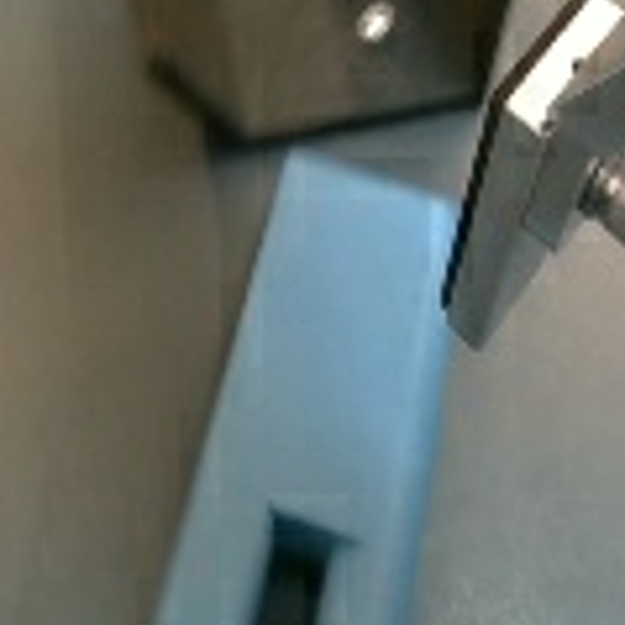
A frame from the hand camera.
> From where this photo was taken, how far away is the spot at (611, 301)?
9.3 in.
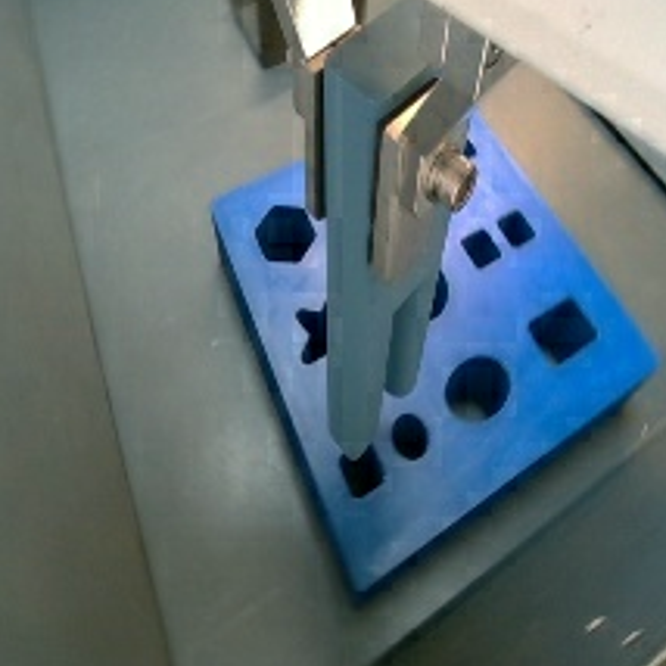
> From where this photo was taken, how far away is the spot at (104, 567)?
10.9 in.
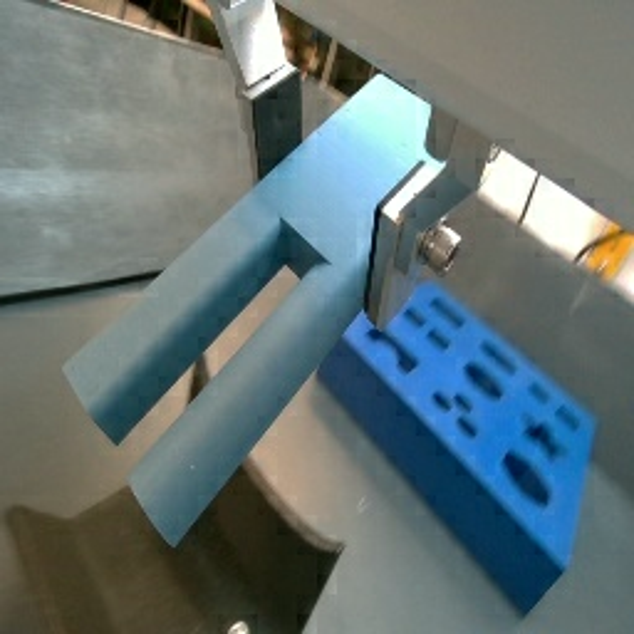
> From where this photo was taken, how far away is the spot at (518, 243)?
20.3 in.
